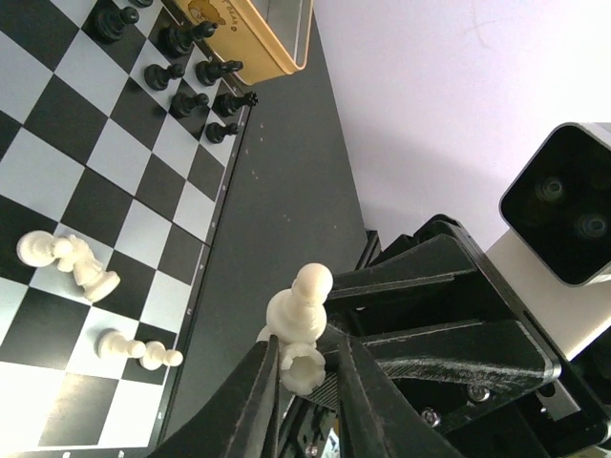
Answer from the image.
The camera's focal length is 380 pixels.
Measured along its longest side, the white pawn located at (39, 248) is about 24 mm.
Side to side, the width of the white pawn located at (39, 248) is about 15 mm.
